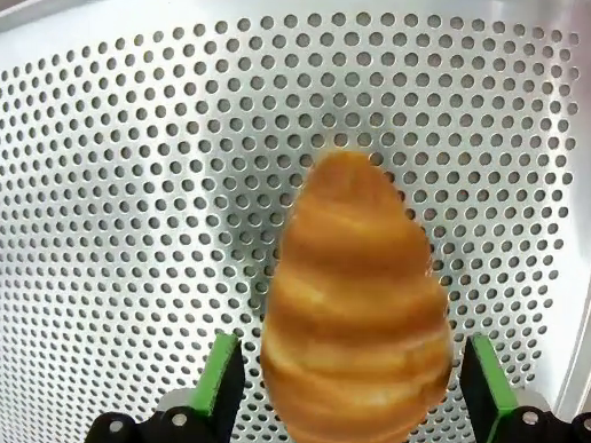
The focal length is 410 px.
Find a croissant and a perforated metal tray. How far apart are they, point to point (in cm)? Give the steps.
Croissant: at (355, 354), depth ≈ 11.8 cm
Perforated metal tray: at (166, 96), depth ≈ 13.3 cm
Gap across the image ≈ 10.8 cm
Depth gap = 13.3 − 11.8 = 1.5 cm
Distance = √(gap across the image² + depth gap²) = √(10.8² + 1.5²) = 10.9 cm
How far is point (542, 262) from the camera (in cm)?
16.1
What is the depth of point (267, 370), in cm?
12.9
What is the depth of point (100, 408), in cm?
17.8
